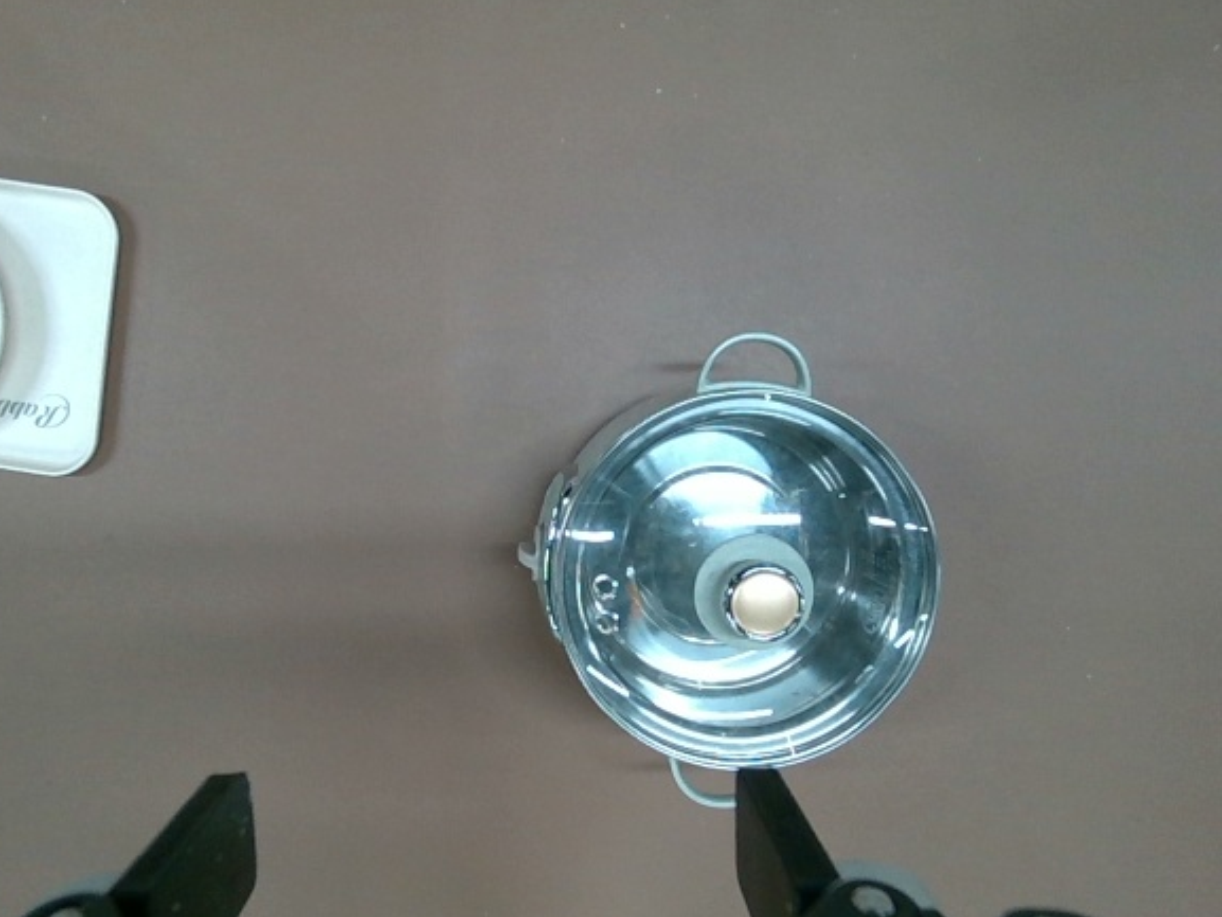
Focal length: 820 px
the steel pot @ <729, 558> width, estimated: 10 inches
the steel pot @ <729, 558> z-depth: 19 inches
